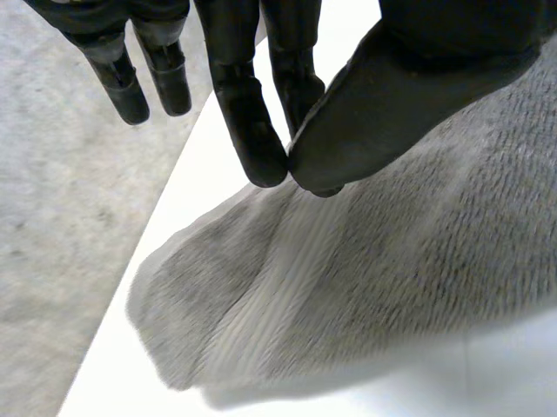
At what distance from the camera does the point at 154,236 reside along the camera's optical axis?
0.575 meters

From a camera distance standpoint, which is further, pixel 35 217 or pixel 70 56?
pixel 70 56

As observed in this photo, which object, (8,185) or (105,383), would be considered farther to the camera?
(8,185)

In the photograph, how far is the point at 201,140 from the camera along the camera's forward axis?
0.687 meters

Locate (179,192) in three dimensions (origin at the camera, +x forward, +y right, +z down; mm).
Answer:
(605, -176, -34)

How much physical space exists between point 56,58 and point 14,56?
0.205 ft

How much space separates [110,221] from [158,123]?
0.808ft

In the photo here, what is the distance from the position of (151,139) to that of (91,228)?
227mm

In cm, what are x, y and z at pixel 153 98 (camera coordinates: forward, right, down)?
(73.6, -27.2, -24.5)

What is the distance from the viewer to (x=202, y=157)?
61.7 cm

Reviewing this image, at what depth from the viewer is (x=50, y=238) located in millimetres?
526

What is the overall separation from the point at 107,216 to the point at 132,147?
0.155 m

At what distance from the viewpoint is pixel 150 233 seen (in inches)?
23.65

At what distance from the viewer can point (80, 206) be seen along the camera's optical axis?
22.43 inches

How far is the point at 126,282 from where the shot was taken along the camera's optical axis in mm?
551

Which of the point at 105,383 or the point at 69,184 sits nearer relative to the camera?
the point at 105,383

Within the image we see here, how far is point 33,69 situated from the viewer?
1.910 feet

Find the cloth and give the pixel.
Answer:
(348, 270)
